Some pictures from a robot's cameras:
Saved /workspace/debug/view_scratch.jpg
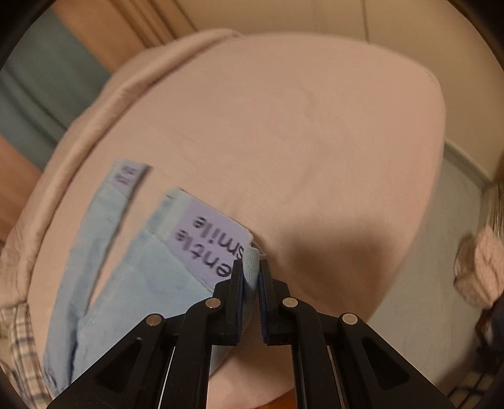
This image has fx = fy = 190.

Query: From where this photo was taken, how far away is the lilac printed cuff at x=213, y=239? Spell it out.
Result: Six inches.
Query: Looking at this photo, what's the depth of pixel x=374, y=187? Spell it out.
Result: Five inches.
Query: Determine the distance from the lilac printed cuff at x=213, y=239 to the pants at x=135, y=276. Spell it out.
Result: Three inches.
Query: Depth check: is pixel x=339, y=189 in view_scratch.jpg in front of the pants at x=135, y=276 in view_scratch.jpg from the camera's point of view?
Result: Yes.
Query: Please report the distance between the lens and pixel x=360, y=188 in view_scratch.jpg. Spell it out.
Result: Five inches.
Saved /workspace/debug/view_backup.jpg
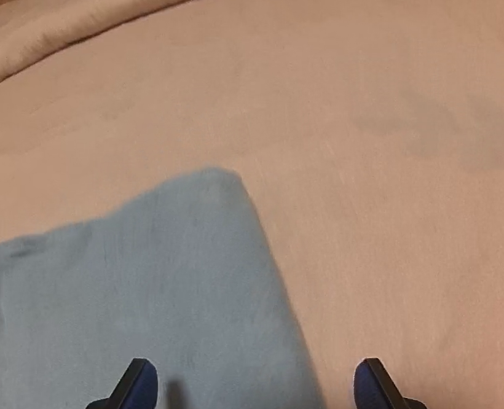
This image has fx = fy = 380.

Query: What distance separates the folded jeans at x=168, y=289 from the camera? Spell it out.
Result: Seven inches.
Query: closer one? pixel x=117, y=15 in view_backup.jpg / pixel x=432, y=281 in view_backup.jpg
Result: Pixel x=432, y=281 in view_backup.jpg.
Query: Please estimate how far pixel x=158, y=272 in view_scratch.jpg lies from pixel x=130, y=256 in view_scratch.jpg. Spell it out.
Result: Two inches.
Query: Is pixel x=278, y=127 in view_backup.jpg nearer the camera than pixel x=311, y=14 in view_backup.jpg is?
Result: Yes.
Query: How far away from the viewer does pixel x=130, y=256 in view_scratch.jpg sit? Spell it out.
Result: Six inches.
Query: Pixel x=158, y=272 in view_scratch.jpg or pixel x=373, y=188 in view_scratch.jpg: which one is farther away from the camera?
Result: Pixel x=158, y=272 in view_scratch.jpg.
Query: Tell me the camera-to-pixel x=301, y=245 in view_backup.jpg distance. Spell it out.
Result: Seven inches.
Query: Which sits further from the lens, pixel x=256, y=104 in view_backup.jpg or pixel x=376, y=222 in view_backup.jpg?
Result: Pixel x=256, y=104 in view_backup.jpg.
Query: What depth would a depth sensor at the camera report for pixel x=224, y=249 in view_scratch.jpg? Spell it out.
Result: Six inches.
